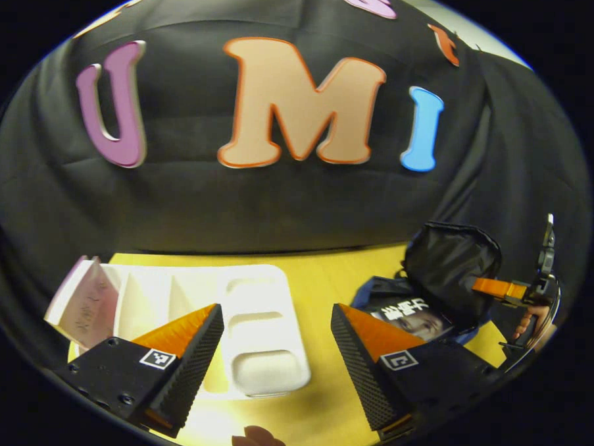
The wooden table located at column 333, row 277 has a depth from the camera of 23.1 inches.
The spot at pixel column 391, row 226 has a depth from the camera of 25.0 inches.
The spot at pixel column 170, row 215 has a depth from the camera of 15.6 inches.
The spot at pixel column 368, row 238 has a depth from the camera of 24.8 inches.
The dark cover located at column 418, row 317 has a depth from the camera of 14.9 inches.
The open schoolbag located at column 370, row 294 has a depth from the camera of 18.1 inches.
